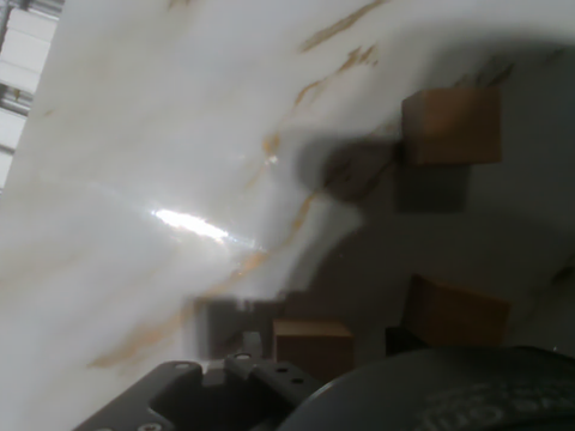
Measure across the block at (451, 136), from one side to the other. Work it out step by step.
Physical span ≈ 2.9 cm
Opposite edges: (451, 88), (452, 164)
Apparent span = √((452 - 451)² + (164 - 88)²) = 76 px
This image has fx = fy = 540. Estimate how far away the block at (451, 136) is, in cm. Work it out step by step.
Depth = focal length · physical span / apparent span = 540 · 2.9 / 76 = 20.6 cm
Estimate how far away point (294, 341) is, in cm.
21.7
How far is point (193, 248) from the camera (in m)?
0.25
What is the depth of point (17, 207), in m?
0.25
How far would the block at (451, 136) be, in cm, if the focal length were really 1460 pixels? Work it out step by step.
Depth = focal length · physical span / apparent span = 1460 · 2.9 / 76 = 55.7 cm
